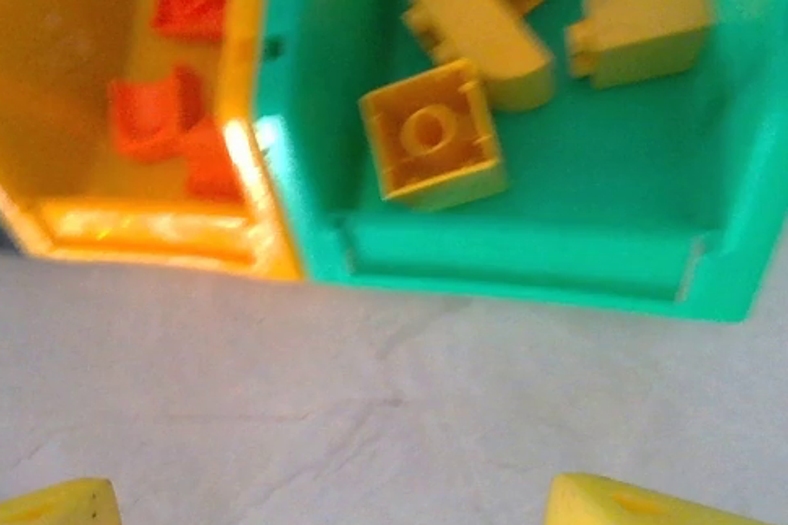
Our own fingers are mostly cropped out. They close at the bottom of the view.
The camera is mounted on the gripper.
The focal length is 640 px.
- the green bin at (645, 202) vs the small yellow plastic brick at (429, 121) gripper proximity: the small yellow plastic brick
